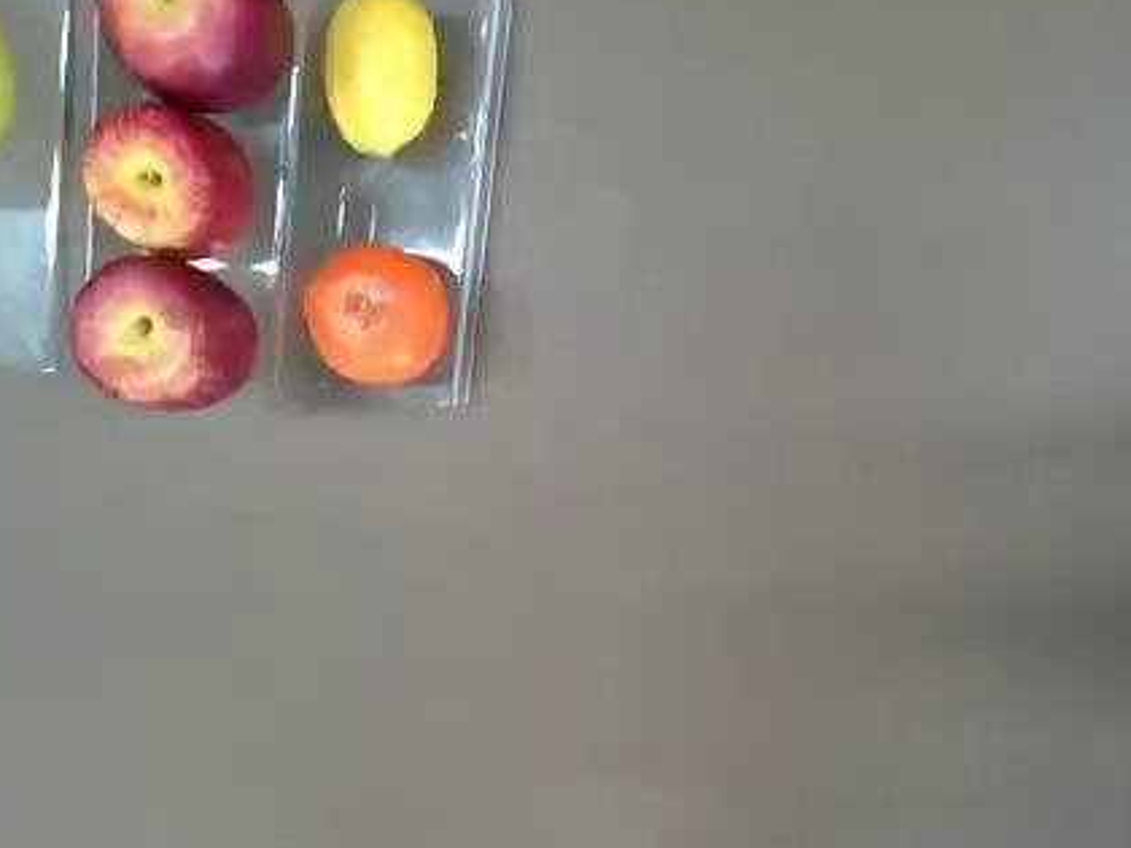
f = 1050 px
Do you know how wide the orange at (378, 310) is? Report lengths in centimeters. Digits only. -> 8
Camera distance of the orange at (378, 310)? Report lengths in centimeters. Digits only. -> 55
